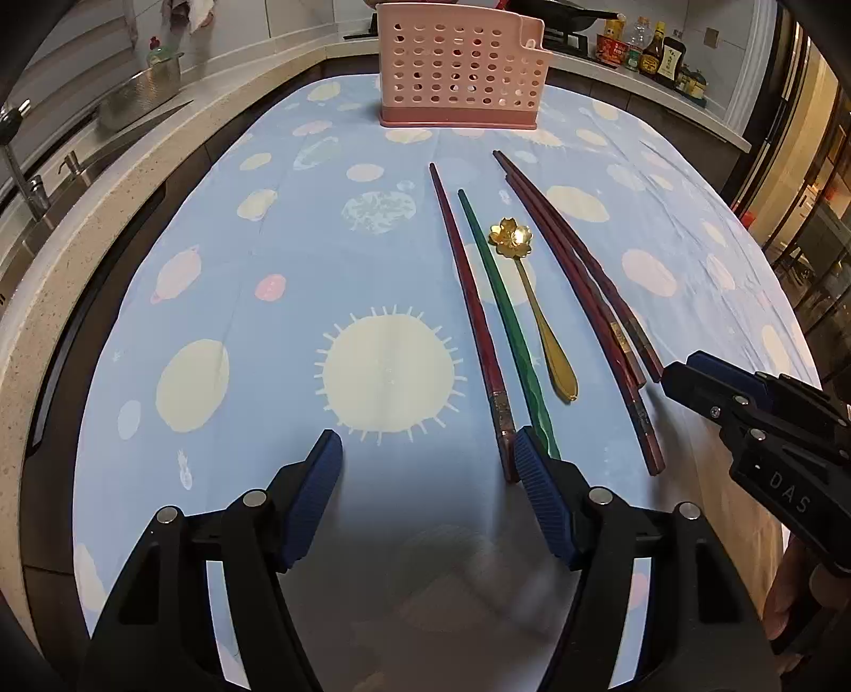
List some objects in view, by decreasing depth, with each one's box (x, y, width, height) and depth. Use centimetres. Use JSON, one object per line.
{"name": "gold flower spoon", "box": [489, 218, 89, 185], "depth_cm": 18.7}
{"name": "green chopstick", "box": [458, 189, 103, 270], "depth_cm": 13.7}
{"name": "dark red chopstick", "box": [429, 163, 91, 320], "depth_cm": 13.5}
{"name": "dark red chopstick", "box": [506, 174, 159, 302], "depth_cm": 13.1}

